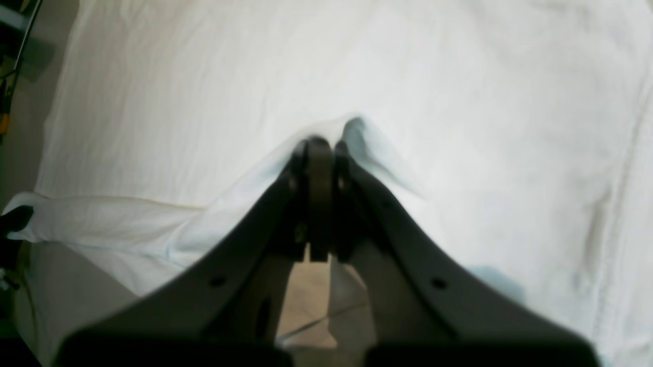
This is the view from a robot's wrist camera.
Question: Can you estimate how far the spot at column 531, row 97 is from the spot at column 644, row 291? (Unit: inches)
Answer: approx. 4.0 inches

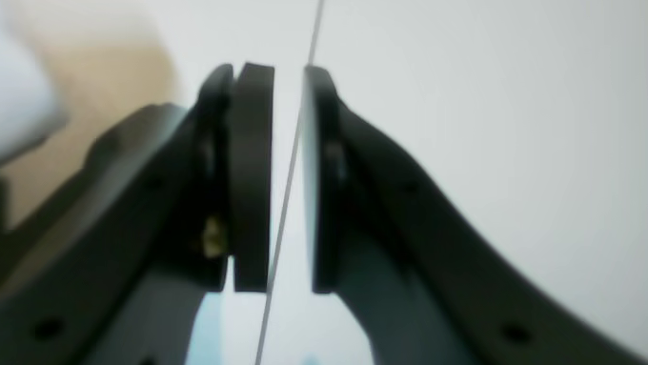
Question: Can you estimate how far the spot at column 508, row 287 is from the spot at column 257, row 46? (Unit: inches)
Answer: approx. 4.7 inches

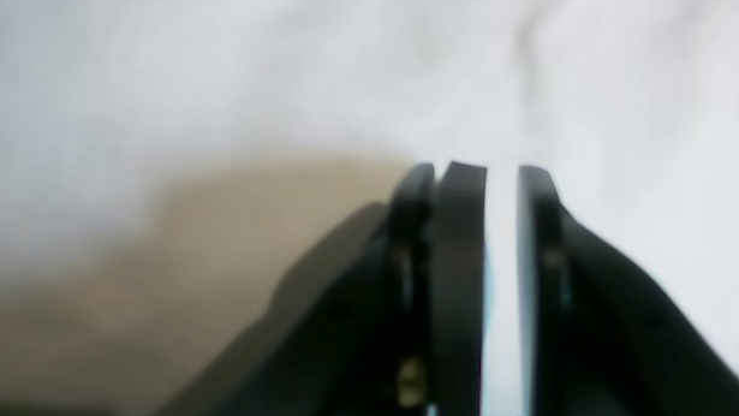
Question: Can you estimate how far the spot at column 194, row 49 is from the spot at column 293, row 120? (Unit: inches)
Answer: approx. 1.2 inches

